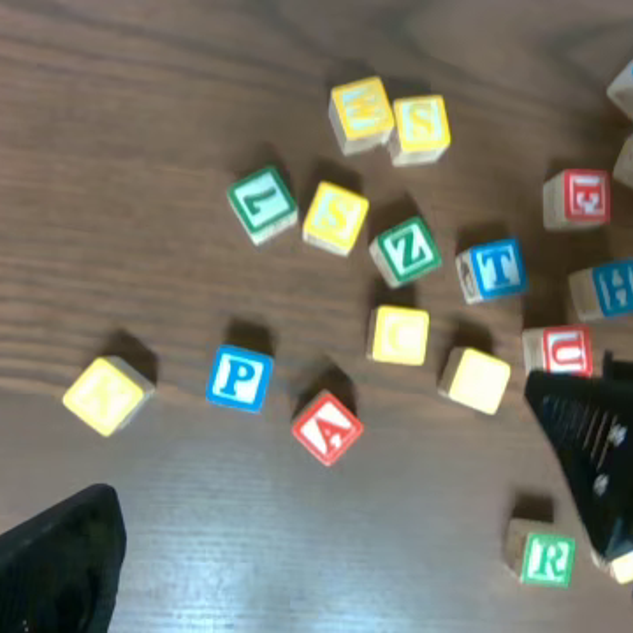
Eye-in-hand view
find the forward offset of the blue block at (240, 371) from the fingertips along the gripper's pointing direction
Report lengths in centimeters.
The blue block at (240, 371): 19.6 cm.
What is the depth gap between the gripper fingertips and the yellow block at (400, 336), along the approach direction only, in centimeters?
21.7 cm more.
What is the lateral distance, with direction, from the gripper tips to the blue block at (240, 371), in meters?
0.075 m to the left to line up with the blue block at (240, 371).
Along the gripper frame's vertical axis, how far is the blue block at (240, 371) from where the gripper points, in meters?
In the gripper's frame, the vertical correction needed to align with the blue block at (240, 371) is 0.092 m down.
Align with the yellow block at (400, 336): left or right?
Right for the yellow block at (400, 336).
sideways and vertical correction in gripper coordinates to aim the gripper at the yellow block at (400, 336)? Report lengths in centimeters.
The alignment correction needed for the yellow block at (400, 336) in the gripper frame is 1.2 cm to the right and 8.1 cm down.
